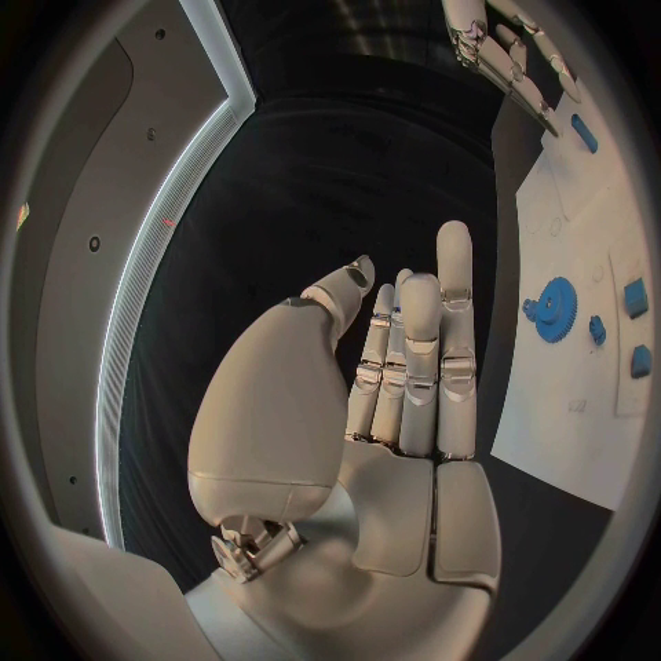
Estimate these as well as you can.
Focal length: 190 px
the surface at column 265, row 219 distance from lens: 27.3 inches.
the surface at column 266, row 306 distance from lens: 24.8 inches.
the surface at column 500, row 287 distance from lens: 11.2 inches.
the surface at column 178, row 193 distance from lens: 32.5 inches.
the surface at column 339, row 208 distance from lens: 24.4 inches.
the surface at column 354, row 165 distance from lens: 25.2 inches.
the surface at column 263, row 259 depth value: 26.0 inches.
